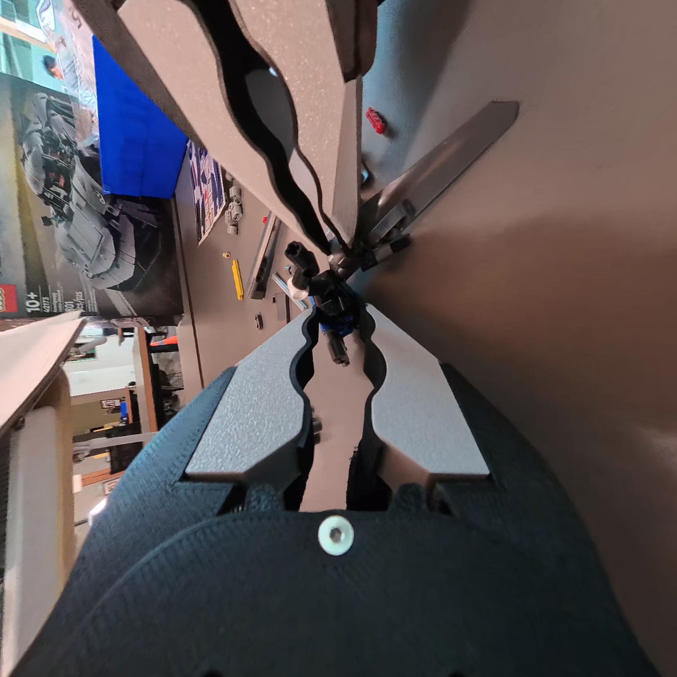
Of point (x=441, y=599) and point (x=224, y=109), the camera is closer to point (x=441, y=599).
Between point (x=362, y=288) and point (x=551, y=82), the object deeper in the scene is point (x=362, y=288).
From the viewpoint of this photo, point (x=505, y=366) is 105 millimeters away.
Measured from the camera, point (x=289, y=9) is 79 millimeters away.
